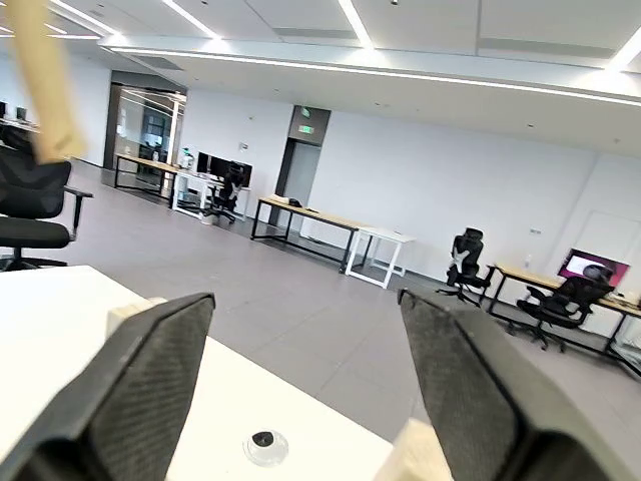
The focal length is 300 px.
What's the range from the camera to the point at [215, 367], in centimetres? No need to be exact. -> about 49 centimetres
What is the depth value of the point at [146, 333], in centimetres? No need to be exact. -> about 7 centimetres
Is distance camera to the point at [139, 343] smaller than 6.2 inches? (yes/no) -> yes
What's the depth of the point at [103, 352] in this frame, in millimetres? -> about 64 millimetres
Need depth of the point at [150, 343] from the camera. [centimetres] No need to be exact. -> about 7 centimetres
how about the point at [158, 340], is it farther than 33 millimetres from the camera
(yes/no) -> yes
